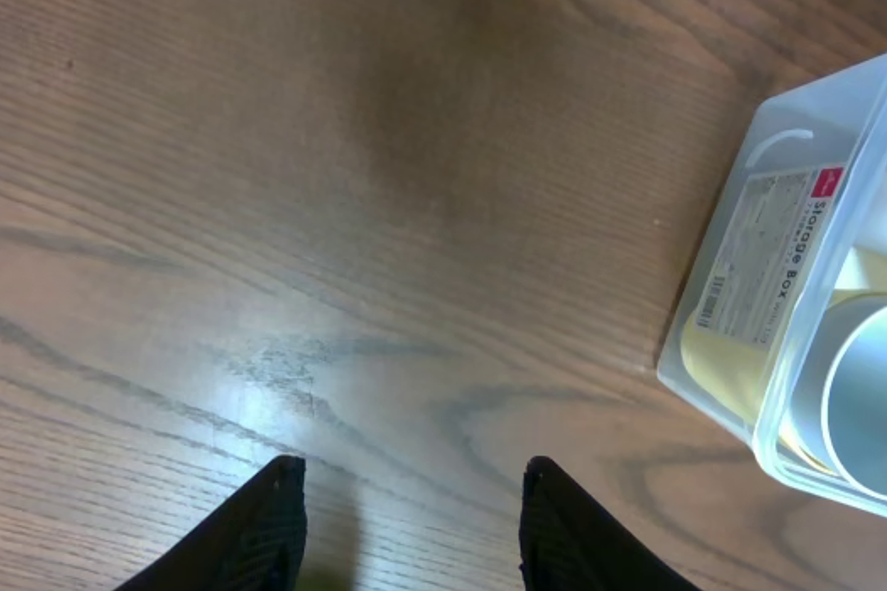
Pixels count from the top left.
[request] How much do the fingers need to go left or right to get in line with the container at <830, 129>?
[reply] right: 17 cm
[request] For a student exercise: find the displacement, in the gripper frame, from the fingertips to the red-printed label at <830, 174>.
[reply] right: 16 cm, up: 2 cm, forward: 13 cm
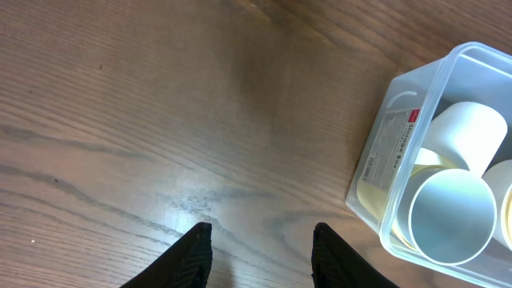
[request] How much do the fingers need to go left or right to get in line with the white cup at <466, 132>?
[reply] right: 19 cm
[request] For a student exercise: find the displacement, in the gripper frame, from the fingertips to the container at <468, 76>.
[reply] right: 19 cm, up: 3 cm, forward: 17 cm
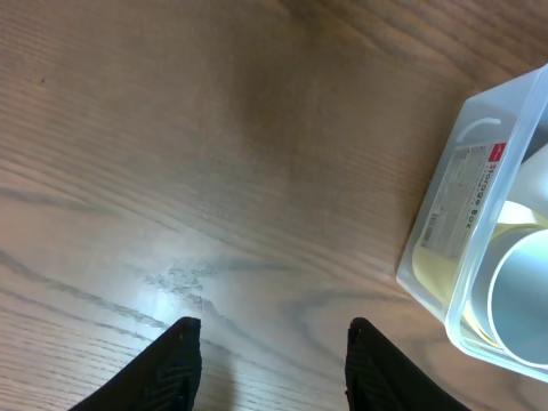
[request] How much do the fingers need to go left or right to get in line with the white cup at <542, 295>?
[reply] right: 16 cm
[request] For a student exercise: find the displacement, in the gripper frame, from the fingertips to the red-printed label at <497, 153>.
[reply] right: 13 cm, up: 1 cm, forward: 13 cm
